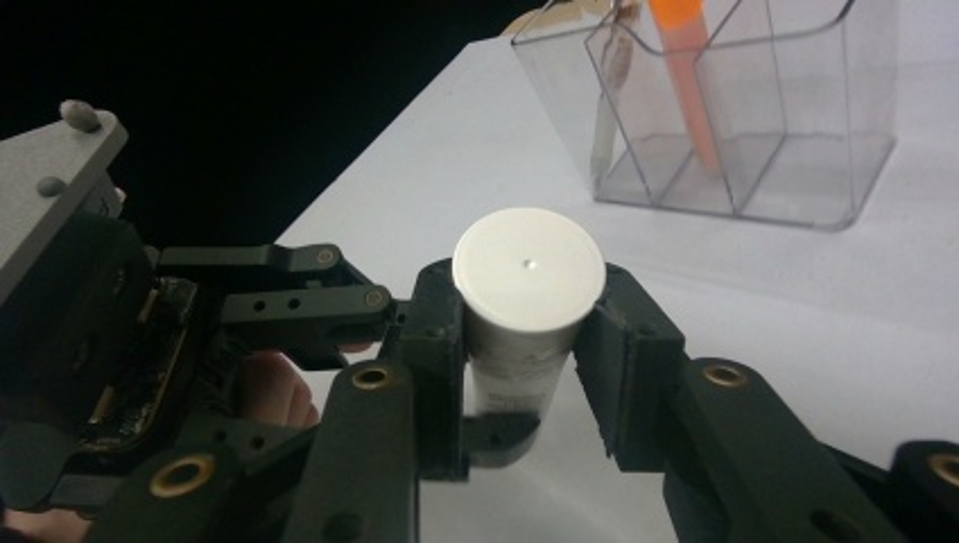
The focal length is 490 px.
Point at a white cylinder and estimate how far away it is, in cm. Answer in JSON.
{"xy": [528, 259], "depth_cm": 8.9}
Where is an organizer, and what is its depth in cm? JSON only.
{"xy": [795, 62], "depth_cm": 15.0}
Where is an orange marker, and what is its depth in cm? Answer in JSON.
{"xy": [670, 23], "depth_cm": 20.1}
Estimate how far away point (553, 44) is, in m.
0.21
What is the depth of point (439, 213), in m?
0.37
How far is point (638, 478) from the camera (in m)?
0.17
